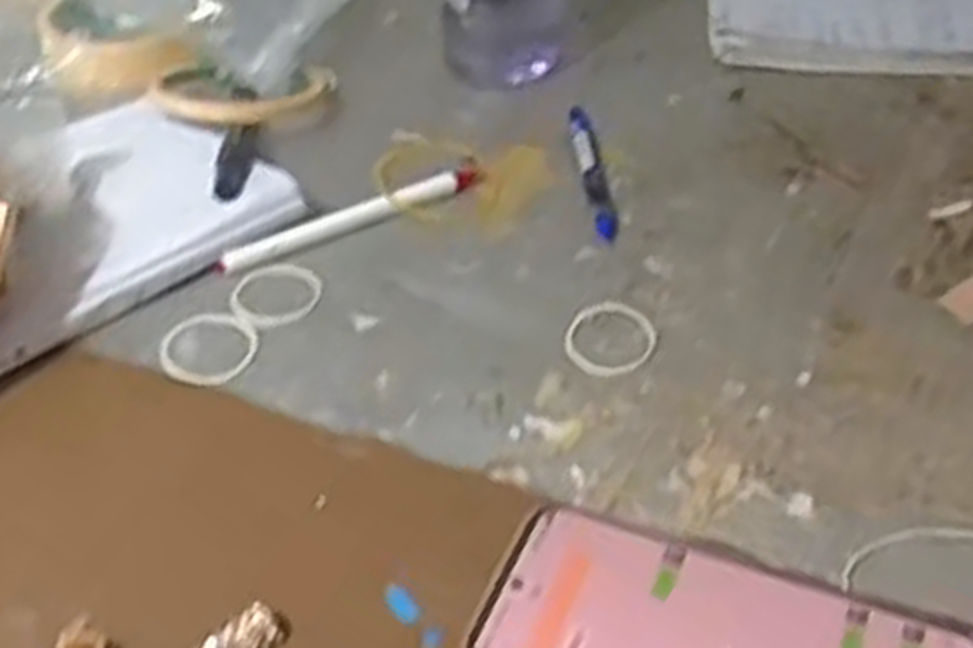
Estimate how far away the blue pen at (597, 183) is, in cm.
68.5
